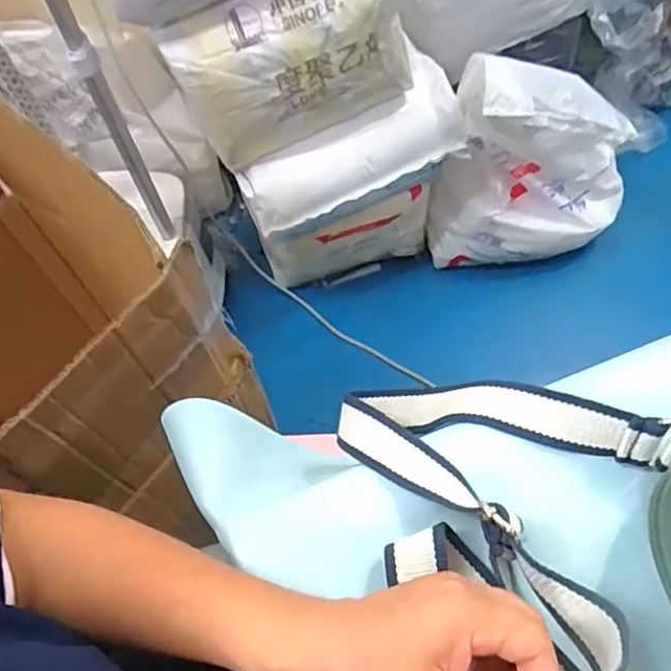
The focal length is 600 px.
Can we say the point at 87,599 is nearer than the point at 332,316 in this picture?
Yes

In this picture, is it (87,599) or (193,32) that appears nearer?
(87,599)

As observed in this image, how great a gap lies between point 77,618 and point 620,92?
1.536 metres

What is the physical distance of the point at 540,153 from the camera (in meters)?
1.138

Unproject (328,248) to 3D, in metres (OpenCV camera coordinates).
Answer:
(-0.010, -0.154, 1.210)

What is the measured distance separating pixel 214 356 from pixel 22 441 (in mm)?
209

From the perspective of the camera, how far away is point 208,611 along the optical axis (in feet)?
0.848

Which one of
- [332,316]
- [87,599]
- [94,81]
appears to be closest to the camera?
[87,599]

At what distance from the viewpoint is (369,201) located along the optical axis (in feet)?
3.576

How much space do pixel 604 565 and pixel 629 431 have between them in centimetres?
7.4

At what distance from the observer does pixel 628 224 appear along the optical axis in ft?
4.678

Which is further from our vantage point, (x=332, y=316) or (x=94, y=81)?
(x=332, y=316)

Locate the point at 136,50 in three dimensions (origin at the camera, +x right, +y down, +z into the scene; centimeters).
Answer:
(-35.1, -48.9, 119.6)

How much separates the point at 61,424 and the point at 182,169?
0.902 meters

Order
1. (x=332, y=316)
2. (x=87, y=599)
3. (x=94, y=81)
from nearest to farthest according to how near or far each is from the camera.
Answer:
(x=87, y=599), (x=94, y=81), (x=332, y=316)

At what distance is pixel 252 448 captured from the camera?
1.325 feet

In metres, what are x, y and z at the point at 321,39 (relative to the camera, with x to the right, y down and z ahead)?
(-0.015, -0.373, 0.866)

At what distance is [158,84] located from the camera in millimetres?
1246

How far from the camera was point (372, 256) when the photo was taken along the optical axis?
1253mm

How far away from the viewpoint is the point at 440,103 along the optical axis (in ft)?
3.478

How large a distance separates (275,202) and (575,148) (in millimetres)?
551

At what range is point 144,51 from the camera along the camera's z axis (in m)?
1.211

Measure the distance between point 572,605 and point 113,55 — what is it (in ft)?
3.908
